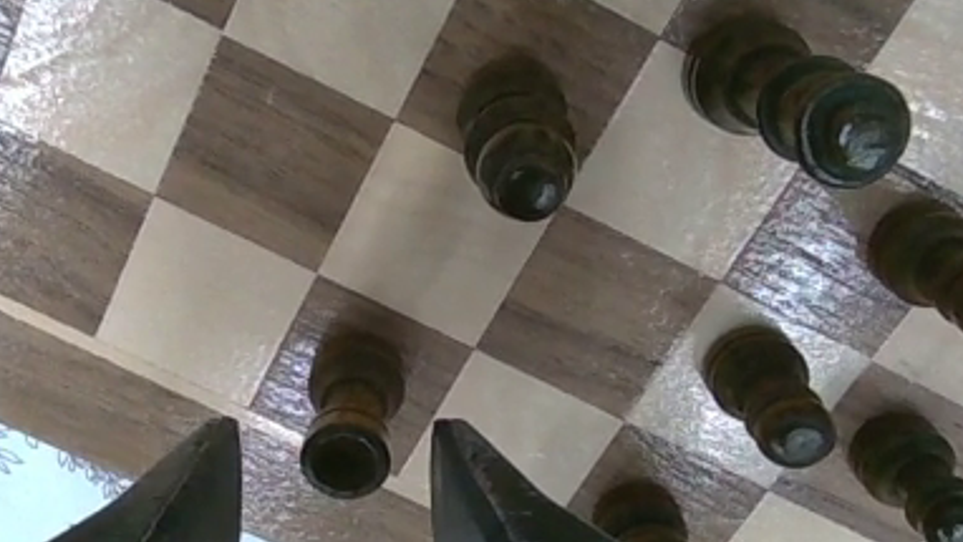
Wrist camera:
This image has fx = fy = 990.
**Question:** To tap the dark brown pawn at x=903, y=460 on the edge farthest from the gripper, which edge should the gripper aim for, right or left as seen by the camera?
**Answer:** right

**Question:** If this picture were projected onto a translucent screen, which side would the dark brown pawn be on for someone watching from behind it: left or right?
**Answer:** left

